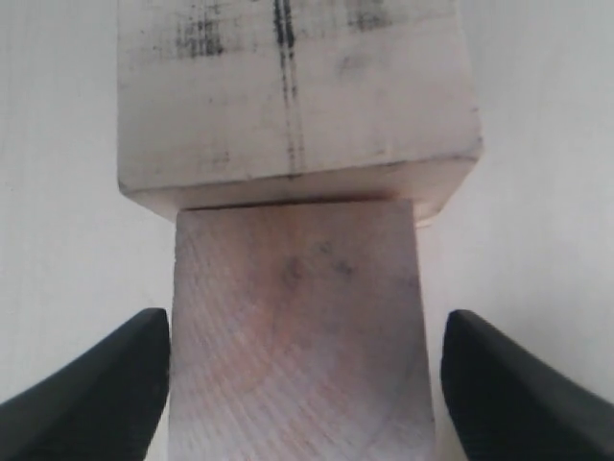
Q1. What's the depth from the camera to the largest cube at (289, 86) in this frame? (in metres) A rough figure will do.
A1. I'd say 0.10 metres.

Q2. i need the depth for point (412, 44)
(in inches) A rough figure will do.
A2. The depth is 4 inches.

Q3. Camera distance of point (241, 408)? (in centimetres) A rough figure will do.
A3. Somewhere near 10 centimetres.

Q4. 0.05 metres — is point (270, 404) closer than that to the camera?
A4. no

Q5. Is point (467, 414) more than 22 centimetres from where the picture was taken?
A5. no

